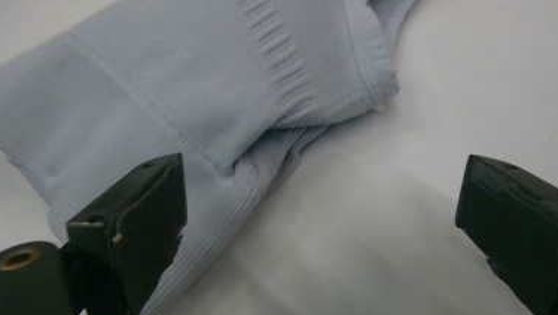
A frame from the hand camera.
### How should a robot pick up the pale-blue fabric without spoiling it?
pinch a fold and lift gently

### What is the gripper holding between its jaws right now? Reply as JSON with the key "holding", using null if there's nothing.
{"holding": null}

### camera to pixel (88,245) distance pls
0.062 m

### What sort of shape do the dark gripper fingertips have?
blocky, with angled edges

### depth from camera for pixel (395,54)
0.202 m

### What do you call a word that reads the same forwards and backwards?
a palindrome

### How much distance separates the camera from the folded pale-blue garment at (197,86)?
0.142 m

